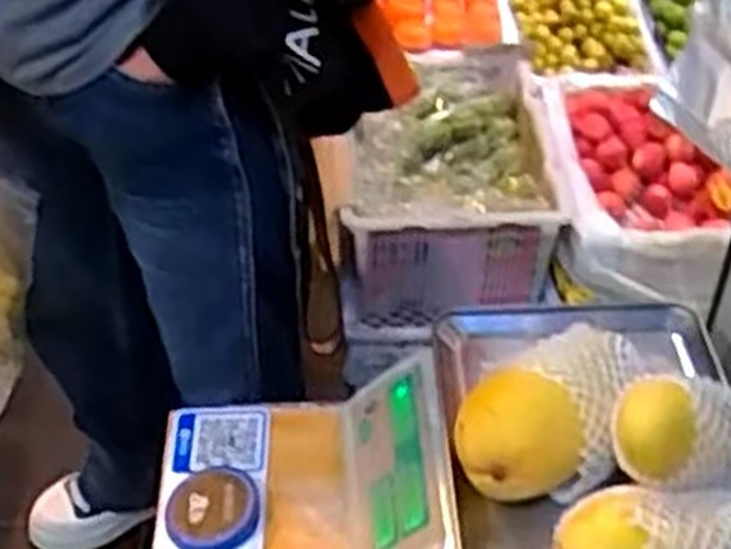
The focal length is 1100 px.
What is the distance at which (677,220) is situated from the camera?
1444 millimetres

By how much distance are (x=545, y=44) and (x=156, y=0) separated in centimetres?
133.6

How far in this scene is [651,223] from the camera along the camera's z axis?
1483mm

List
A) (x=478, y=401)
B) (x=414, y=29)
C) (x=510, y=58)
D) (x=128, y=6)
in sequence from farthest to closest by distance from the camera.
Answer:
(x=414, y=29) > (x=510, y=58) > (x=128, y=6) > (x=478, y=401)

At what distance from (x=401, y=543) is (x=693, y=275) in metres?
0.65

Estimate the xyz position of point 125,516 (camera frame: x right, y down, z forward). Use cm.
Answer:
(-35.1, 35.4, 167.6)

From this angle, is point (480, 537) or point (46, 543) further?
point (46, 543)

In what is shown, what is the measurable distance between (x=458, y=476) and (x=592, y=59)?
144.5 cm

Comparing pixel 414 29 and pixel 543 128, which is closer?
pixel 543 128

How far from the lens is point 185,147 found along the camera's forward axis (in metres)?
1.00

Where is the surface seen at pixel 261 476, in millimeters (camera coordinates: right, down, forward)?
(-93, 182, 1019)

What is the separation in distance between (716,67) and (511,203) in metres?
0.76

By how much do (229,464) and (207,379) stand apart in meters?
0.27

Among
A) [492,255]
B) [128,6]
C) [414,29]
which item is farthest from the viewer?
[414,29]

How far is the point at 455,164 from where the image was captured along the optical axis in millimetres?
1575

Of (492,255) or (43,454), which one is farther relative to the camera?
(43,454)

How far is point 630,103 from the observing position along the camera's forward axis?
1523 mm

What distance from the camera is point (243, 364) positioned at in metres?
1.24

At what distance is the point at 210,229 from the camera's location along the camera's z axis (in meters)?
1.09

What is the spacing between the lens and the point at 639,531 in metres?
0.73

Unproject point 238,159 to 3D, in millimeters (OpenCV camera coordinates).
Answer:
(-117, -106, 1024)

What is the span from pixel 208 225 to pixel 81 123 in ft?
0.52

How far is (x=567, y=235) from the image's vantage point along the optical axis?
140.2 cm
